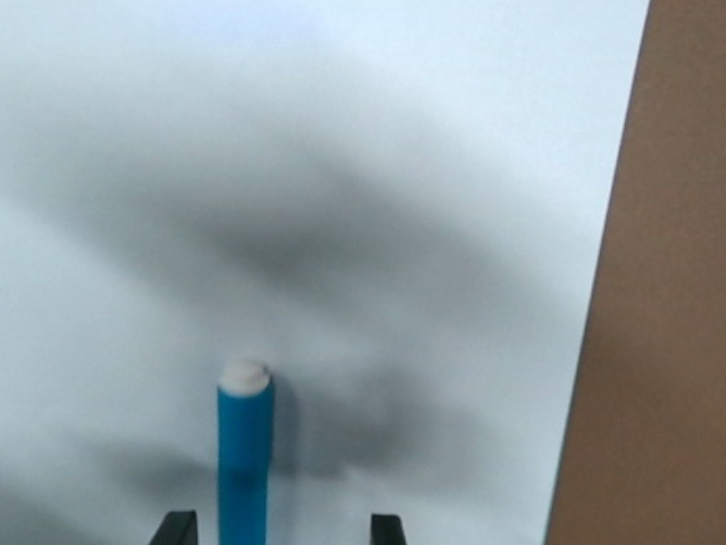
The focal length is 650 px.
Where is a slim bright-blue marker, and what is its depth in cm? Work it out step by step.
Pixel: (246, 389)
Edge pixels: (220, 537), (264, 537)
Size in the image = 264 - 220 = 44 px
Actual size: about 1.4 cm
Distance from the camera = focal length * actual size / size in the image = 650 * 1.4 / 44 = 20.7 cm
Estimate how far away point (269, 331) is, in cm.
19.5
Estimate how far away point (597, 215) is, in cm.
18.5
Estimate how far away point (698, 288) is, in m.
0.192
